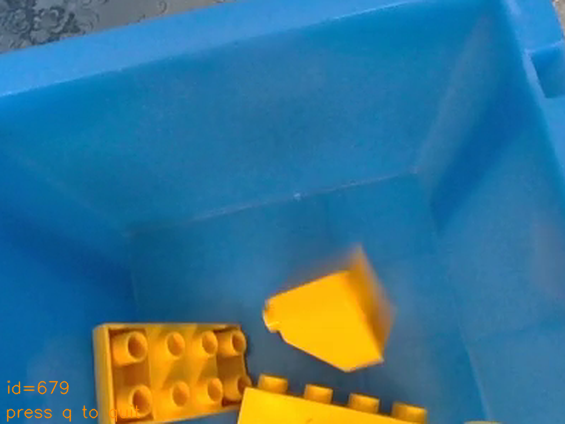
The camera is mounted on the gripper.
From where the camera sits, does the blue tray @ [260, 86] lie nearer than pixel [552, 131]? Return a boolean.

False

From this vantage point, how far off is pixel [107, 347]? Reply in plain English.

The z-distance from the camera to pixel [107, 347] is 16.8cm.

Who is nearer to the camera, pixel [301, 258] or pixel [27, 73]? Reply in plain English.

When pixel [301, 258] and pixel [27, 73] are compared by distance to the camera, the closer is pixel [27, 73].

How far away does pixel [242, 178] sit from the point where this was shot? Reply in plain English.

The z-distance from the camera to pixel [242, 178] is 20.3cm.

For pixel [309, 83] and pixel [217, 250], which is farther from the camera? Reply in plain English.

When pixel [309, 83] and pixel [217, 250] are compared by camera distance, the farther is pixel [217, 250].

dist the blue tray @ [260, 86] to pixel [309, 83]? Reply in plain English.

A string stretched from the blue tray @ [260, 86] to pixel [309, 83] would measure 1.4cm.

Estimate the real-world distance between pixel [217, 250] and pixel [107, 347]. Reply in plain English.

The real-world distance between pixel [217, 250] and pixel [107, 347] is approximately 7.1cm.

